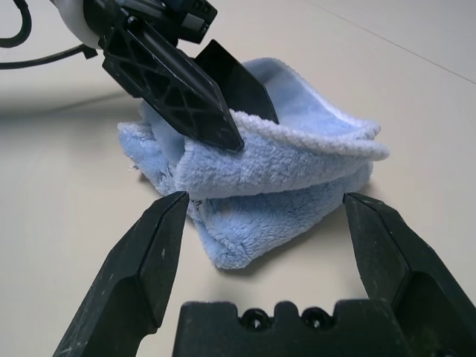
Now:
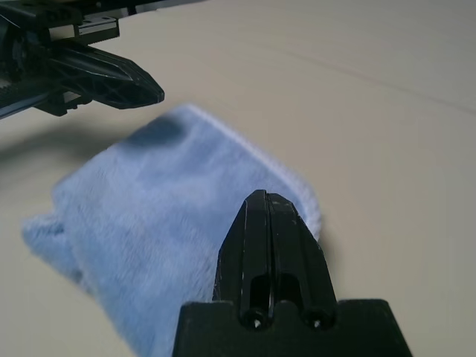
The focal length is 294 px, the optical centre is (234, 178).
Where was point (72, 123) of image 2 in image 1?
hidden
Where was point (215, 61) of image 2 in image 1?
[288, 32]
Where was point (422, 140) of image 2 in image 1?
out of view
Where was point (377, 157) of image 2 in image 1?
[428, 149]
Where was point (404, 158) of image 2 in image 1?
[455, 155]
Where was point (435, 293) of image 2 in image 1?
[453, 270]
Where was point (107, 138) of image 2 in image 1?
hidden
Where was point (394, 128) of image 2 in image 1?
[453, 127]
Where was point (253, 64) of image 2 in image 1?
[325, 41]
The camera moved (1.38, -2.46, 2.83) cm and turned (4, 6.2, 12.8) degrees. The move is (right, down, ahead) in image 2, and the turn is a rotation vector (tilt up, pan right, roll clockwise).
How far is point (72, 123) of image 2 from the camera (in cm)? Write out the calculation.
Match in image 1: hidden, so can't triangulate
Estimated depth ~ 30.9 cm
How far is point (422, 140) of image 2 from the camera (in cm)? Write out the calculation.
Match in image 1: out of view, so can't triangulate
Estimated depth ~ 28.3 cm
